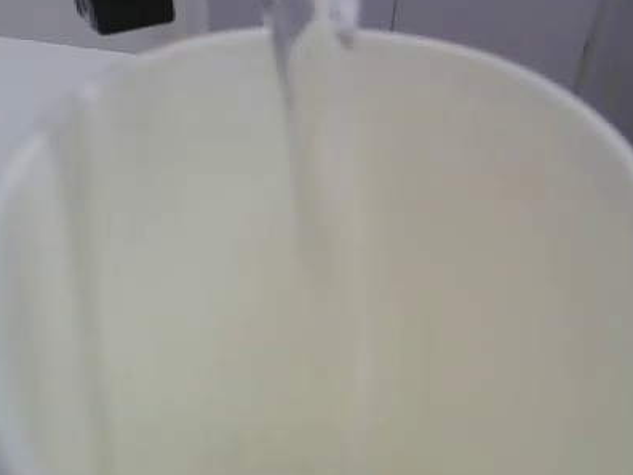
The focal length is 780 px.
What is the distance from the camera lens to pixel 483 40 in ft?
5.477

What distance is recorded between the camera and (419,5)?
5.314 ft

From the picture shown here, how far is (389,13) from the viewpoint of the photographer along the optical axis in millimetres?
1618

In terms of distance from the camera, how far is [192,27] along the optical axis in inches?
55.09
